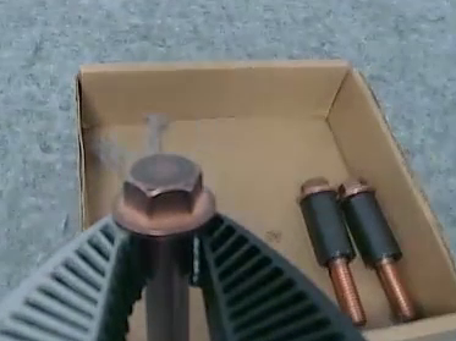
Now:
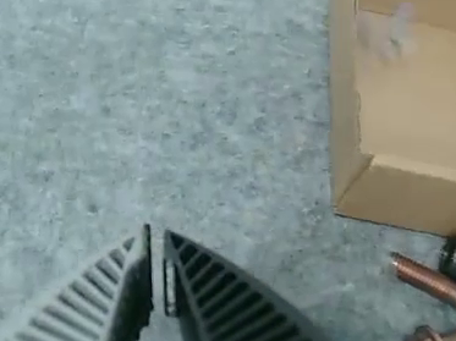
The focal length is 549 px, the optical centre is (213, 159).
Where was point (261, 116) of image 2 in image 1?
hidden
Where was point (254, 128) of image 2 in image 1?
hidden
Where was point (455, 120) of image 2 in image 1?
hidden
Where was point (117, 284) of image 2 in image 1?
on the gripper
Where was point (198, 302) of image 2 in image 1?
on the gripper
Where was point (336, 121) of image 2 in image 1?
hidden
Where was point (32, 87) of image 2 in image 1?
out of view
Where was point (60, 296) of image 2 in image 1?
on the gripper
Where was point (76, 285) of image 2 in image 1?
on the gripper
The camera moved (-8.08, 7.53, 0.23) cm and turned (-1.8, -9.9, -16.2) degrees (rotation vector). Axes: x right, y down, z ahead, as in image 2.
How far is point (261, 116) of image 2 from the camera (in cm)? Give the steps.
Match in image 1: hidden, so can't triangulate
Estimated depth ≈ 25.3 cm
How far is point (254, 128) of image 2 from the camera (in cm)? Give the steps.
Match in image 1: hidden, so can't triangulate
Estimated depth ≈ 24.8 cm
